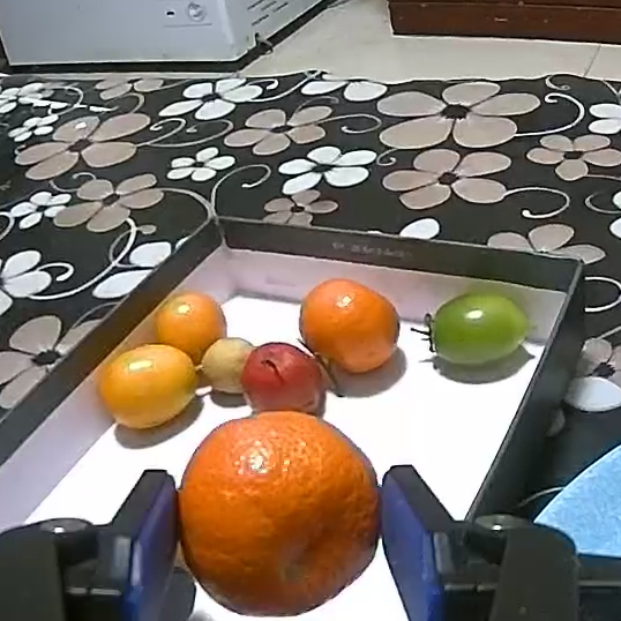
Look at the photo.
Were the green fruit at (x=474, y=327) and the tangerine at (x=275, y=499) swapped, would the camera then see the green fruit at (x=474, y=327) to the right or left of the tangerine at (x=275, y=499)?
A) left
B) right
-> A
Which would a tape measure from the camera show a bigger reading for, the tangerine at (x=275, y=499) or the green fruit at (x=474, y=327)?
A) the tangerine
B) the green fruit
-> B
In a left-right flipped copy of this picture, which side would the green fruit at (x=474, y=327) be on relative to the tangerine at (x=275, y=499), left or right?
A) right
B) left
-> B
